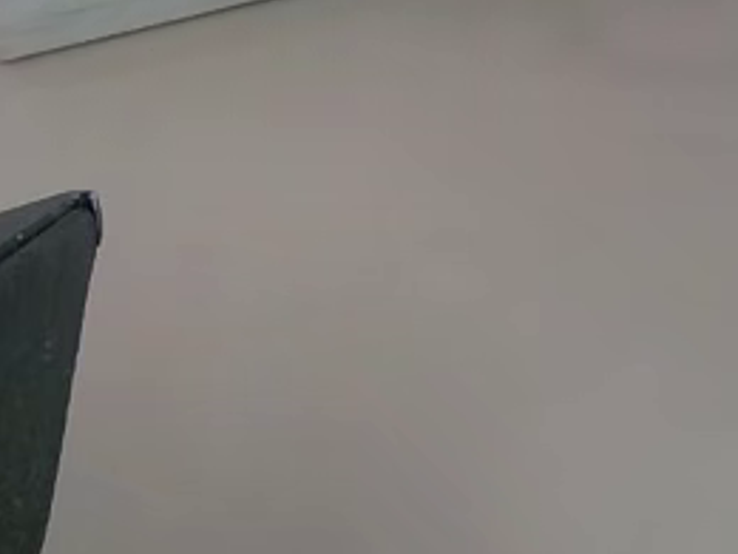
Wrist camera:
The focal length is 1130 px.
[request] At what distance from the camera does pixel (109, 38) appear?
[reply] Maybe 12.6 in.
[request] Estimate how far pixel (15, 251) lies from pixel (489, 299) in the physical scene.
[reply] Estimated: 7.2 in.
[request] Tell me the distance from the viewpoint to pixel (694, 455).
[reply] Depth: 9.3 in.
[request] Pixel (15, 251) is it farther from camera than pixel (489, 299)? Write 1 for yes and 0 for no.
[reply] 0
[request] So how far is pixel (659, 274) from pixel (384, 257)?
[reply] Roughly 2.5 in in a straight line.
